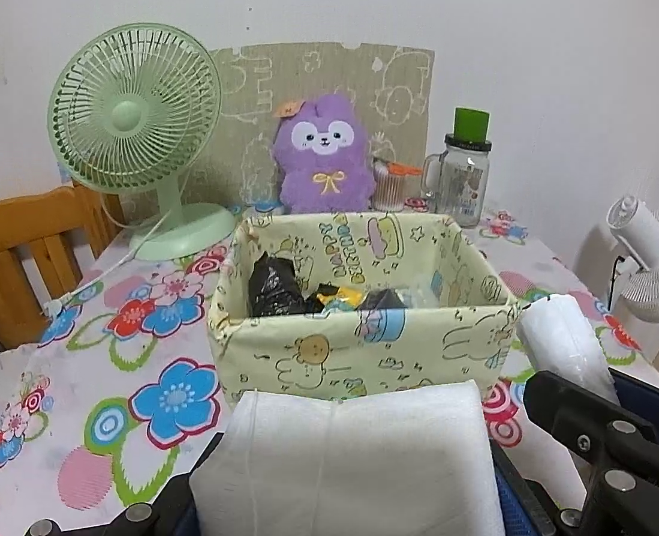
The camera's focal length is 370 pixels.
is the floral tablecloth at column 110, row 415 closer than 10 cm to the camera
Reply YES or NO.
NO
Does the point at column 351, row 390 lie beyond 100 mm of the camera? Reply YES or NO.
YES
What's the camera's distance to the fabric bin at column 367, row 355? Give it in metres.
0.216 m
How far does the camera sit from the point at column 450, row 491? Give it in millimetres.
73 mm
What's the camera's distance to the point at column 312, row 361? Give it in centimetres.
21.4 cm
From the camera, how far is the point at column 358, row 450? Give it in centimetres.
8.9 cm
